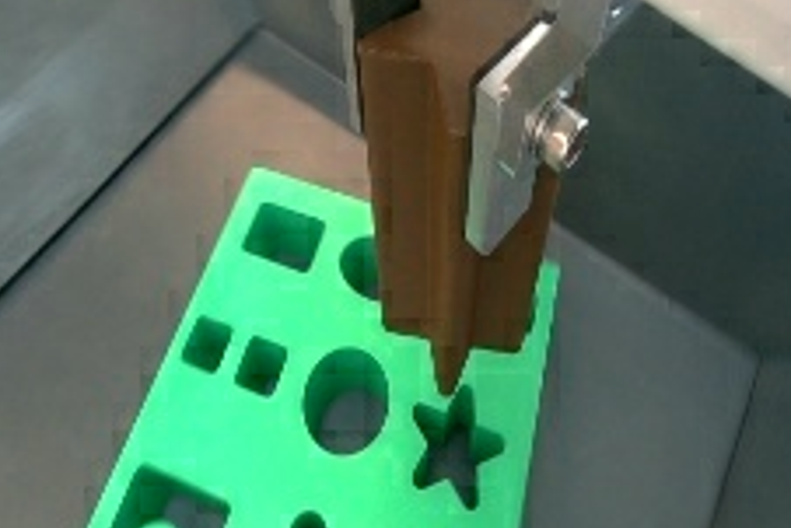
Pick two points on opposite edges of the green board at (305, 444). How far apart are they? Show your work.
True size: about 22.8 cm
Edges: (150, 393), (519, 516)
Size in pixels = sqrt((519 - 150)^2 + (516 - 393)^2) = 389 px
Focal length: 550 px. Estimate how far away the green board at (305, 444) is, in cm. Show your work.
Distance = focal length * true size / size in pixels = 550 * 22.8 / 389 = 32.2 cm
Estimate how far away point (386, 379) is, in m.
0.341
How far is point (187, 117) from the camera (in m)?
0.501
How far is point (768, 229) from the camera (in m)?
0.340
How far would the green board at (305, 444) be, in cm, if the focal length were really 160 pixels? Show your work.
Distance = focal length * true size / size in pixels = 160 * 22.8 / 389 = 9.4 cm
